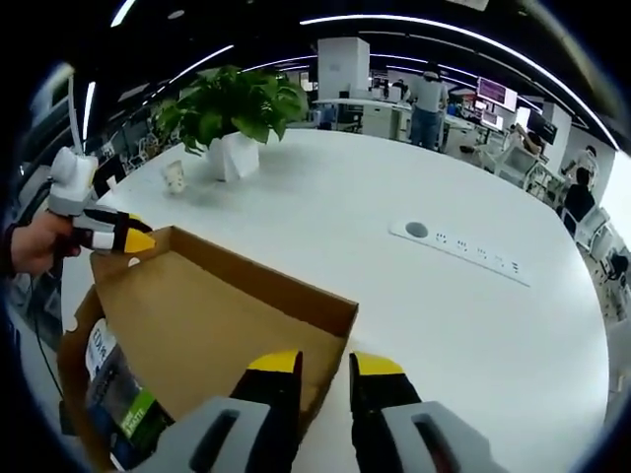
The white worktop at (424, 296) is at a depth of 23.8 centimetres.
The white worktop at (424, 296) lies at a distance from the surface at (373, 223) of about 15.3 centimetres.
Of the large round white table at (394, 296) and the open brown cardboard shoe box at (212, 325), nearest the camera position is the open brown cardboard shoe box.
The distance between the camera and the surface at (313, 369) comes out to 15.8 centimetres.
